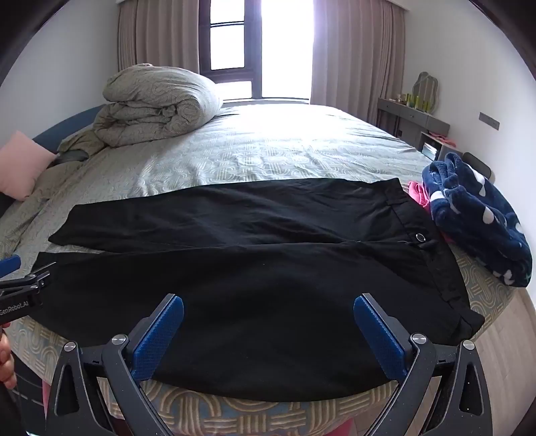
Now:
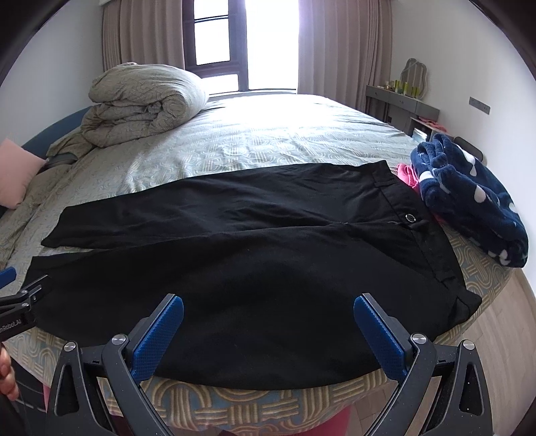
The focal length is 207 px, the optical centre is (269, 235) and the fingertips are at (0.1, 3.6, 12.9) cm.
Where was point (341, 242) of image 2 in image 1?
[353, 260]
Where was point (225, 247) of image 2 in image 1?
[238, 259]
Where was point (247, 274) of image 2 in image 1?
[260, 288]
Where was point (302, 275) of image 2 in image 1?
[314, 292]
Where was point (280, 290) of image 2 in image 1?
[291, 305]
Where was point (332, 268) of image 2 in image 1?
[343, 286]
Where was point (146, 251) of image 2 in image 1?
[158, 258]
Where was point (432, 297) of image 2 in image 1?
[437, 316]
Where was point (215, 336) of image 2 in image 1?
[225, 346]
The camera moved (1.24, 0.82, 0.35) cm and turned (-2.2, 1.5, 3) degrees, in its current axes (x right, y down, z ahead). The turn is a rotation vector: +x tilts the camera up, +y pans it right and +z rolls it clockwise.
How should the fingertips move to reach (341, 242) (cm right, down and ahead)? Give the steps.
In image 1: (353, 260)
Lens distortion: small
With the camera's turn undone = (353, 260) rotated by (2.2, -1.5, -3) degrees = (347, 248)
Parallax in x = 347 − 341 = 6 px, too small to triangulate
Depth ≈ 25.4 cm
Right of the camera ≈ 9.3 cm
Down from the camera ≈ 0.9 cm
Offset = (right, down, depth) − fingertips = (9.3, 0.9, 25.4) − (0.1, 3.6, 12.9) = (9.2, -2.7, 12.5) cm
Is that point where the fingertips would close? no
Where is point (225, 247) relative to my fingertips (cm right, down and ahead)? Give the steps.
In image 1: (238, 259)
Lens distortion: small
With the camera's turn undone = (238, 259) rotated by (2.2, -1.5, -3) degrees = (234, 253)
Parallax in x = 234 − 225 = 9 px, too small to triangulate
Depth ≈ 25.5 cm
Right of the camera = (x − centre x) × depth ÷ focal length = (225 − 269) × 25.5 ÷ 207 = -5.4 cm
Down from the camera = (y − centre y) × depth ÷ focal length = (247 − 235) × 25.5 ÷ 207 = 1.5 cm
Offset = (right, down, depth) − fingertips = (-5.4, 1.5, 25.5) − (0.1, 3.6, 12.9) = (-5.5, -2.1, 12.6) cm
Is that point where the fingertips would close? no
